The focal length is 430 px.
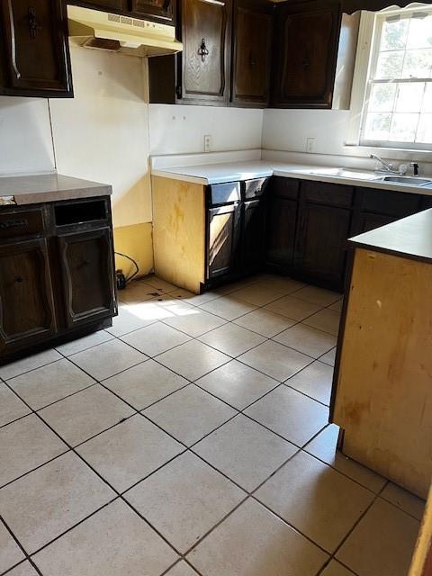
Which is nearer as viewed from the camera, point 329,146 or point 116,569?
point 116,569

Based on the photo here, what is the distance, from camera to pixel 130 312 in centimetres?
297

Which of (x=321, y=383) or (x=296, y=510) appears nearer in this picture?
(x=296, y=510)

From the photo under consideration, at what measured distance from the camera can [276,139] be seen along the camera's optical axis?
4.05m

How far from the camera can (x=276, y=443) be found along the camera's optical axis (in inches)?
71.4

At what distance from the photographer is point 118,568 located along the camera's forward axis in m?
1.29

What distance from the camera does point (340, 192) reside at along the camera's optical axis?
3.09m

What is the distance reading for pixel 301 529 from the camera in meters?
1.43

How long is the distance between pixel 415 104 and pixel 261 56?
1247mm

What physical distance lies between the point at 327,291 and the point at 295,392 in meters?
1.45

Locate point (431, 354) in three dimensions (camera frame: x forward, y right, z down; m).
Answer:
(1.41, 0.71, 0.22)

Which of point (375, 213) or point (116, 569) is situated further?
point (375, 213)

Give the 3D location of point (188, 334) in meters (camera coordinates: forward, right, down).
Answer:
(2.69, -0.17, 0.29)

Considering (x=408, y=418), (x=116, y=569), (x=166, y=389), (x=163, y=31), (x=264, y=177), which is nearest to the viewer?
(x=116, y=569)

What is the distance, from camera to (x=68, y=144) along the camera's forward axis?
9.20 feet

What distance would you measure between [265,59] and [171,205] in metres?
1.44

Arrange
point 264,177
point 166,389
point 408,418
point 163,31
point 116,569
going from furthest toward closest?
point 264,177, point 163,31, point 166,389, point 408,418, point 116,569

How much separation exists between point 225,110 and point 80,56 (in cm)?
137

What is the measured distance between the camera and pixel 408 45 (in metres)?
3.20

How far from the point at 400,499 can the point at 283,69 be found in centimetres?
318

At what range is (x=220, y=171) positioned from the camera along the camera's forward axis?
3244 mm

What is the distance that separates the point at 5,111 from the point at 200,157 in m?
1.56

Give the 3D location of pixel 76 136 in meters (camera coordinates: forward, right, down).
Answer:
(2.83, -0.92, -1.00)
